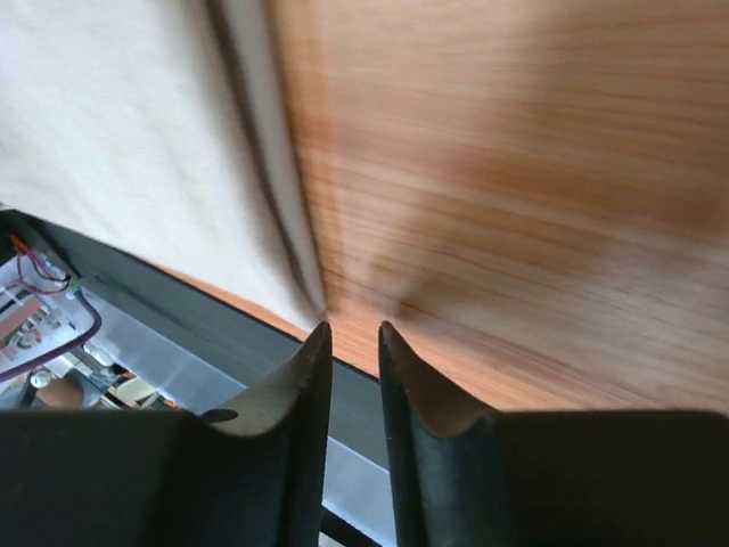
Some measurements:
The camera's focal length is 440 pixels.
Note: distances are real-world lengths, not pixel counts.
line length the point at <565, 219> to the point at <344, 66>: 52 mm
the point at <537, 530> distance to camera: 31 mm
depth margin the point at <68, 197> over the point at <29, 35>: 87 mm
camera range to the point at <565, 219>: 84 mm
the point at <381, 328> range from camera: 138 mm
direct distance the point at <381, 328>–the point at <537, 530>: 107 mm
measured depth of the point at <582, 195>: 78 mm
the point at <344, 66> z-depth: 87 mm
